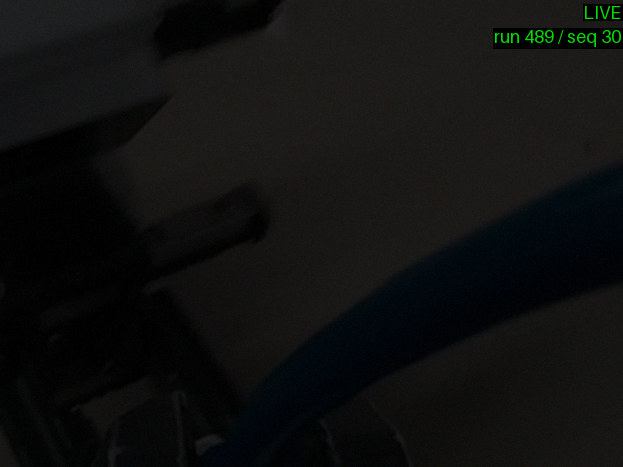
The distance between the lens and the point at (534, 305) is 6.1 centimeters.
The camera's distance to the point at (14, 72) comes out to 15.8 centimeters.
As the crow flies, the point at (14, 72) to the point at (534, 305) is 12.4 centimeters.
